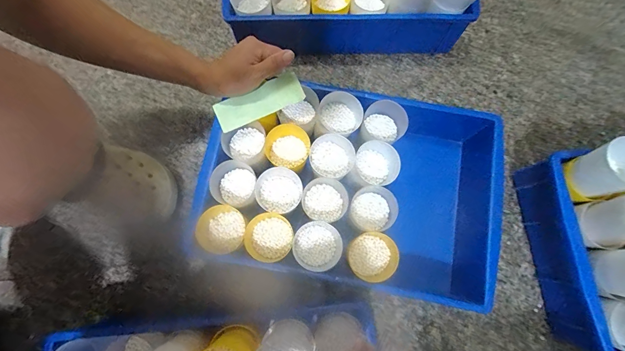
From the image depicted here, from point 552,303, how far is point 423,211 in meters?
0.230

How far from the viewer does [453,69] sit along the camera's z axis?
0.568 metres

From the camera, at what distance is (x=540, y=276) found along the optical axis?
487mm

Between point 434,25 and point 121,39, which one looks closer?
point 121,39

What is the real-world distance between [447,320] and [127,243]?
517 mm

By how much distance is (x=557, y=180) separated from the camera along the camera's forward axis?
43.2cm

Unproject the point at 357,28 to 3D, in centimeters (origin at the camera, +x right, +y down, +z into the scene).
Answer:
(7.5, -24.6, 51.7)

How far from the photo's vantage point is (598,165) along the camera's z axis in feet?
1.275

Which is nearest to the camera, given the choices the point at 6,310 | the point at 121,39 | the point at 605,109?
the point at 121,39

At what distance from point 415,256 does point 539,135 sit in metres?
0.309

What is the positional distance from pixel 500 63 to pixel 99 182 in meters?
0.724

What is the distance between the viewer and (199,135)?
542 millimetres

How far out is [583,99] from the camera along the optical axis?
0.561 m

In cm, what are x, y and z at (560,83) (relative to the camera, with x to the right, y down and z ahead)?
(45.5, -16.9, 56.9)

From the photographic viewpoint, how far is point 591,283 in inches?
16.52

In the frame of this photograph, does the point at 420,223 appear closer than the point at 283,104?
No

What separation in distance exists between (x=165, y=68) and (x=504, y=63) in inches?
22.72

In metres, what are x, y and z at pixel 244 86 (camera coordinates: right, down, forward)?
(-0.087, -0.114, 0.397)

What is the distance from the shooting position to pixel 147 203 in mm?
484

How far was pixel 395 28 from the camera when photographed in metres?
0.501

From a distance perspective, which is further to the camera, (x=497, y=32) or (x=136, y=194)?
(x=497, y=32)

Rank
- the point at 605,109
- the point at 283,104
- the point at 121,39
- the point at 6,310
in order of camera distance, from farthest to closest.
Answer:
the point at 605,109, the point at 6,310, the point at 283,104, the point at 121,39

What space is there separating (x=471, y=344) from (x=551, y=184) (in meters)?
0.267
